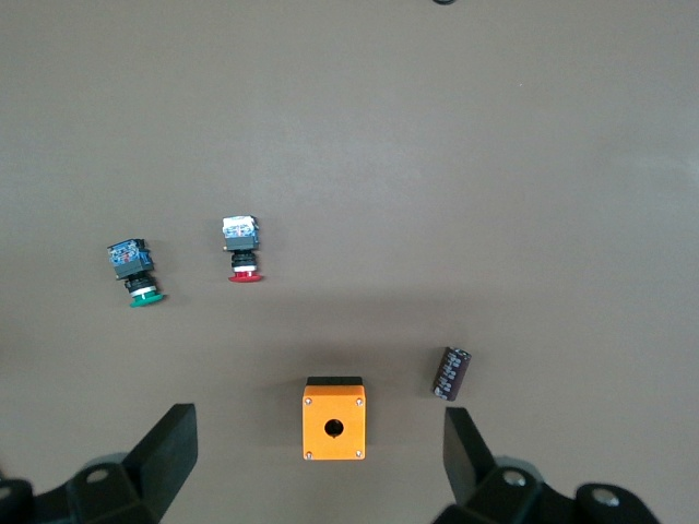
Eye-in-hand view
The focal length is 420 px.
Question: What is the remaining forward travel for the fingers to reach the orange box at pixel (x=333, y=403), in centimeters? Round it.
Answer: 31 cm.

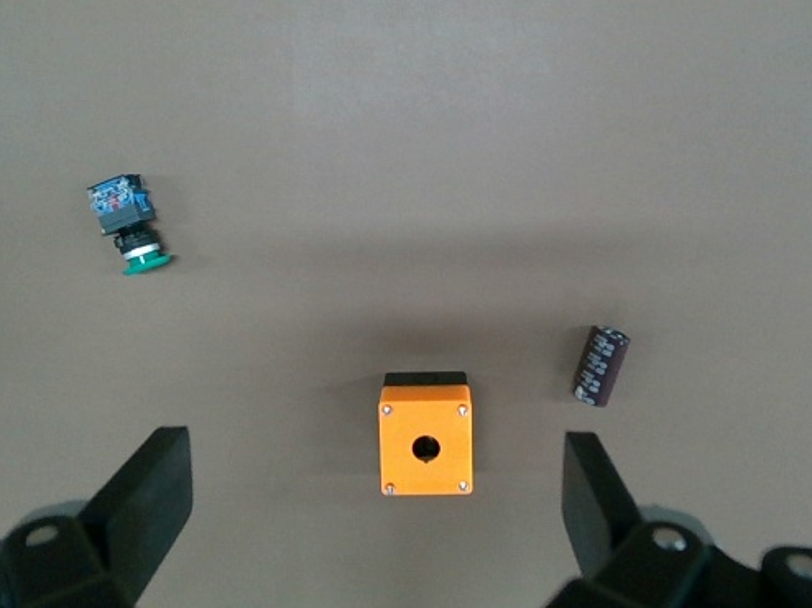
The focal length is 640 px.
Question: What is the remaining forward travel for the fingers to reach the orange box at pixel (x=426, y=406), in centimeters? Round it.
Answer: 32 cm.

